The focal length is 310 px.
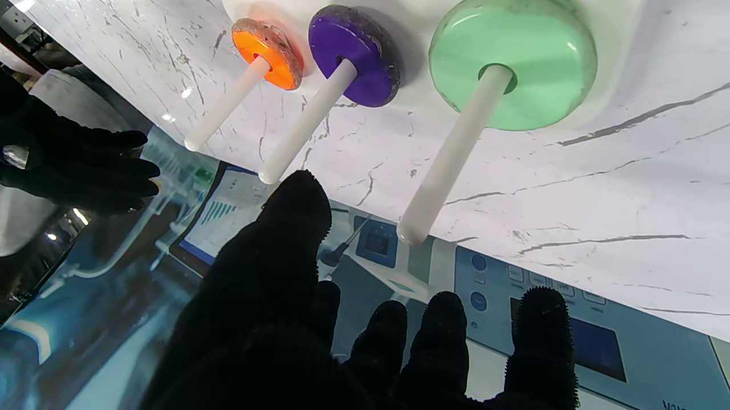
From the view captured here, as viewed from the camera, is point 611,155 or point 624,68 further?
point 611,155

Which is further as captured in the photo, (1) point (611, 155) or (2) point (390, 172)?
(2) point (390, 172)

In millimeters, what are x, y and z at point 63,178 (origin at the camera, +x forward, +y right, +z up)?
(246, -232, 29)

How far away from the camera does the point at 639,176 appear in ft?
0.484

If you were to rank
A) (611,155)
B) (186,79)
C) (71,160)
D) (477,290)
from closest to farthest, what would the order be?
(611,155) < (71,160) < (186,79) < (477,290)

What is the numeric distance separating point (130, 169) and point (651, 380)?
612 mm

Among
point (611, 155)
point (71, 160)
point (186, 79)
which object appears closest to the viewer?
point (611, 155)

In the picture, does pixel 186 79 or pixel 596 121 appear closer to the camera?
pixel 596 121

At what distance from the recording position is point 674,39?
9.9 cm

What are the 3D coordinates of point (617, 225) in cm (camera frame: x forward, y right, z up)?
(18.3, 15.6, -0.7)

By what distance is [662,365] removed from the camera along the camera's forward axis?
1.201 ft

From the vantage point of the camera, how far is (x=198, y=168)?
984mm

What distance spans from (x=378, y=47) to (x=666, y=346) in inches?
19.71

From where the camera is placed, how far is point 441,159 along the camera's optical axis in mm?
104

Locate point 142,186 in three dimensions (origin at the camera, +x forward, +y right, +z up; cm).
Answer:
(28.3, -19.3, 2.6)

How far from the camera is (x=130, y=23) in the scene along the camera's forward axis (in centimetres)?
33.3

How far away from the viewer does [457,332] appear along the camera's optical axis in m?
0.135

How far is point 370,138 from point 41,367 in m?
0.987

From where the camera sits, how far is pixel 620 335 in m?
0.398

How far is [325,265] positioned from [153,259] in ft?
1.734

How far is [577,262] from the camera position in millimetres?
238

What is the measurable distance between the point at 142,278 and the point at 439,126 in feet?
2.883

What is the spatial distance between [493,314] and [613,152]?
37.7 centimetres
